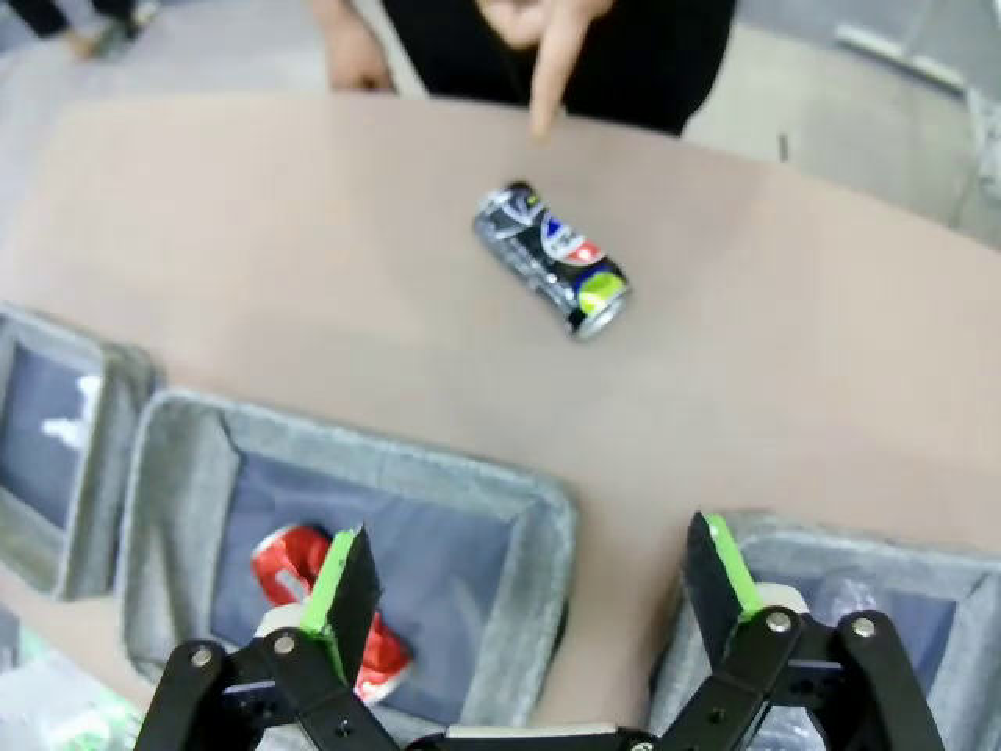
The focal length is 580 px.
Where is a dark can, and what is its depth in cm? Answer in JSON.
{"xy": [551, 257], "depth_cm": 35.9}
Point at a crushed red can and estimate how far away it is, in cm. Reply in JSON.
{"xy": [290, 556], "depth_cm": 34.5}
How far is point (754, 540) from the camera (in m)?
0.279
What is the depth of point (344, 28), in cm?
44.1
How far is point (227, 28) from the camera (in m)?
1.679
